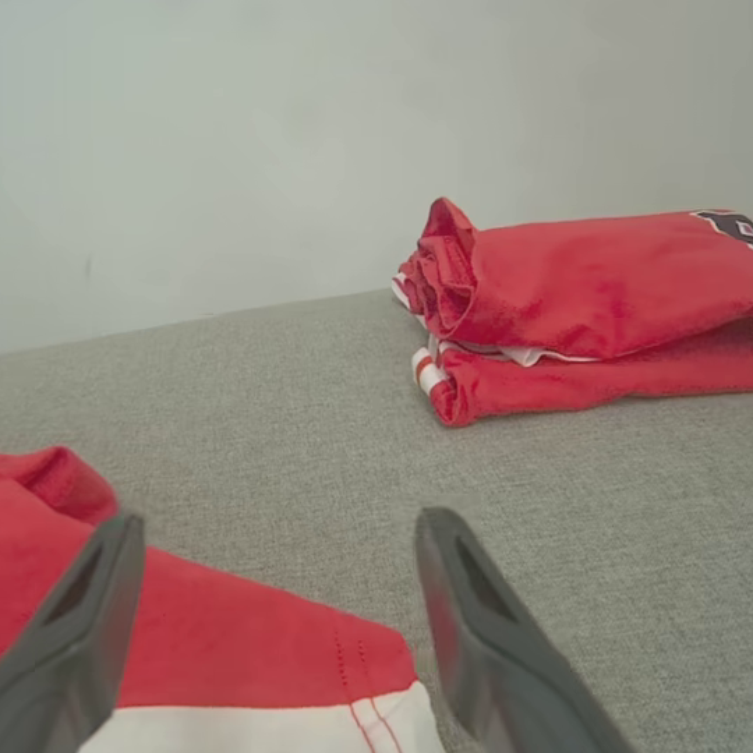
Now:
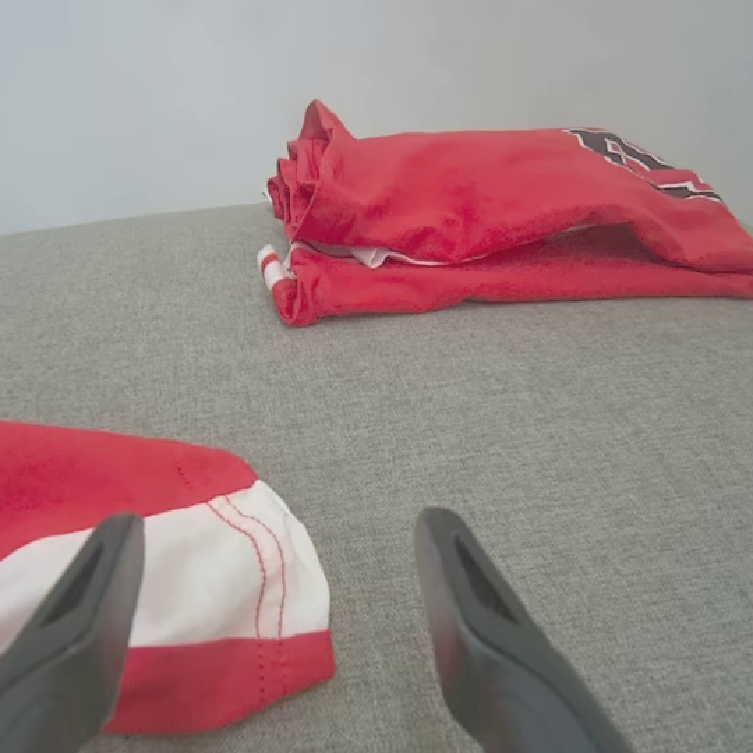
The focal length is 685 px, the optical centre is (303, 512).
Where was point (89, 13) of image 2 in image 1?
[210, 119]
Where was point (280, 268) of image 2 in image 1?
[437, 370]
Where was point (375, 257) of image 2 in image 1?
[530, 356]
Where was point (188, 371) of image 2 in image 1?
[357, 476]
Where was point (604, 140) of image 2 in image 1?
[735, 222]
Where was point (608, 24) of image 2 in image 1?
[712, 99]
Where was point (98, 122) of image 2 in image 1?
[214, 217]
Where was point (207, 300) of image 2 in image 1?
[359, 400]
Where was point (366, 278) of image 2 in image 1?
[522, 377]
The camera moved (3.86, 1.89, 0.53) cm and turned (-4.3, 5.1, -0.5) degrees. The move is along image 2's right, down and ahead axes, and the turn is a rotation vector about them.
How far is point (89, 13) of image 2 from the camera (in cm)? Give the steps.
Same point in image 1: (210, 119)
Lens distortion: too large to triangulate
Estimated depth ≈ 47.3 cm
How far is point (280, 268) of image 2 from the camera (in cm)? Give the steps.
Same point in image 1: (437, 370)
Lens distortion: small
Without the rotation = (437, 370) rotated by (4.3, -5.1, 0.5) degrees = (378, 319)
Shift in x = 378 - 280 = 98 px
Pixels from centre = 378 - 303 = 75 px
Depth = (focal length · move right - pixels from centre · move ahead) / shift = (685 · 3.86 - 75 · 0.53) / 98 = (2644.1 - 39.75) / 98 = 2604.35 / 98 = 26.6 cm
